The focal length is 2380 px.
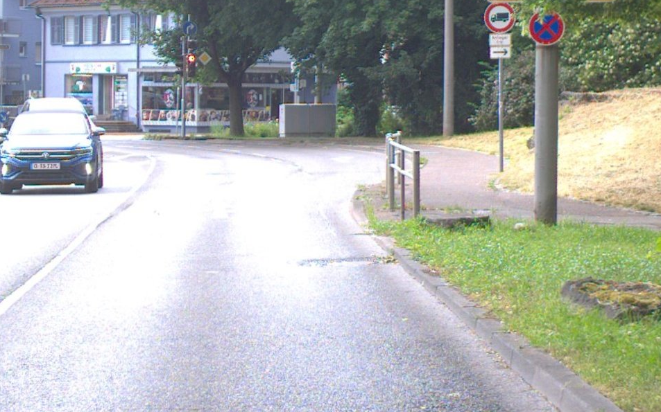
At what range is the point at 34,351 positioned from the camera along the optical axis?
48.5ft

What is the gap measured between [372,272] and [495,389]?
29.9 ft

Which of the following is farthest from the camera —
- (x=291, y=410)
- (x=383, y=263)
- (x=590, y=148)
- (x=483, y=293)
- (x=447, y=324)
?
(x=590, y=148)

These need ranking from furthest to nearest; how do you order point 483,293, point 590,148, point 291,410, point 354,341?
1. point 590,148
2. point 483,293
3. point 354,341
4. point 291,410

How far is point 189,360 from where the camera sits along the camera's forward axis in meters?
14.3

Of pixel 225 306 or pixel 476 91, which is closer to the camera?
pixel 225 306

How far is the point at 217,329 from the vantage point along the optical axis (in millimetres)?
16316

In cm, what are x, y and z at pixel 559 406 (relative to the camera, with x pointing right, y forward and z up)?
(115, 1207, -101)

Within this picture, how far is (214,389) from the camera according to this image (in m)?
12.8

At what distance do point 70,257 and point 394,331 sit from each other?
872 centimetres

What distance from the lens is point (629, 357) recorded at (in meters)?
12.6

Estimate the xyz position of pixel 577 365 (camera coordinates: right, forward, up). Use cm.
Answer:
(134, 1294, -86)

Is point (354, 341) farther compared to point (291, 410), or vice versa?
point (354, 341)

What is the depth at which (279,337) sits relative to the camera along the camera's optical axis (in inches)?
620

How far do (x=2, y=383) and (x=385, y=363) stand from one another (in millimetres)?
2486

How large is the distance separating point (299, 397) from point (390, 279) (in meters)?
8.48

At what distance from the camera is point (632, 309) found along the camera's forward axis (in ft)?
49.2

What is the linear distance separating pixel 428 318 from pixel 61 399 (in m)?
5.21

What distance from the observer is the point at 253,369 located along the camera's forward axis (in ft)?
45.3

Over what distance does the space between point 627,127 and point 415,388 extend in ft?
119

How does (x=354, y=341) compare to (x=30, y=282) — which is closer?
(x=354, y=341)

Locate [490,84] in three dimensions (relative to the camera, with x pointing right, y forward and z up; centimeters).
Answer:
(526, 7850, 399)

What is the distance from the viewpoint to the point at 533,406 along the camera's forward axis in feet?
39.8
